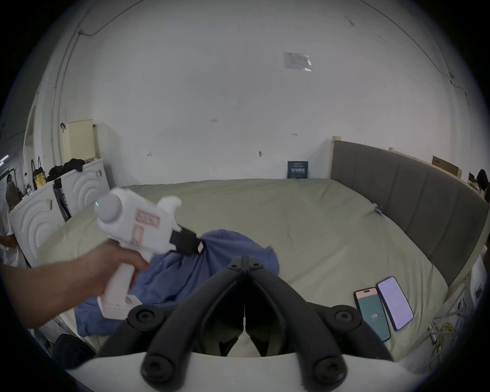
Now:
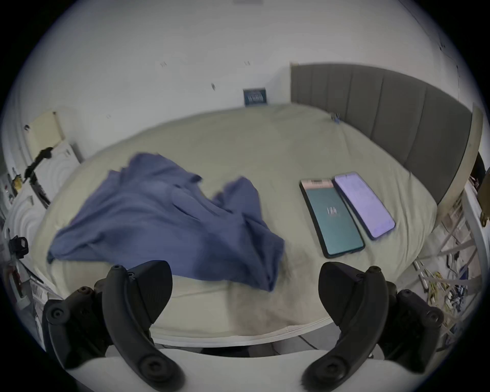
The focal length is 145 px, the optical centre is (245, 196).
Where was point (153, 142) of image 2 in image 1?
[203, 210]
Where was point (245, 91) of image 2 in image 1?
[289, 162]
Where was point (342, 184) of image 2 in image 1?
[383, 290]
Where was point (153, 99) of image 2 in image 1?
[199, 152]
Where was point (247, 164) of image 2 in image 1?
[314, 273]
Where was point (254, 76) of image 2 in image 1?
[298, 148]
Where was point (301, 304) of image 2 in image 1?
out of view
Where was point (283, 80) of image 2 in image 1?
[325, 153]
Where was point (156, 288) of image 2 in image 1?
on the gripper
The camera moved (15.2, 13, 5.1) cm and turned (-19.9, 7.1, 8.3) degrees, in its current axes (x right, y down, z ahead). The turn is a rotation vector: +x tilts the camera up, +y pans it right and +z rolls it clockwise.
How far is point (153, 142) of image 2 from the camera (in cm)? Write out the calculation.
Match in image 1: (203, 210)
Lens distortion: too large to triangulate
Estimated depth ≈ 56.0 cm
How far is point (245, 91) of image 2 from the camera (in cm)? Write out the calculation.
Match in image 1: (289, 162)
Lens distortion: too large to triangulate
Estimated depth ≈ 92.3 cm
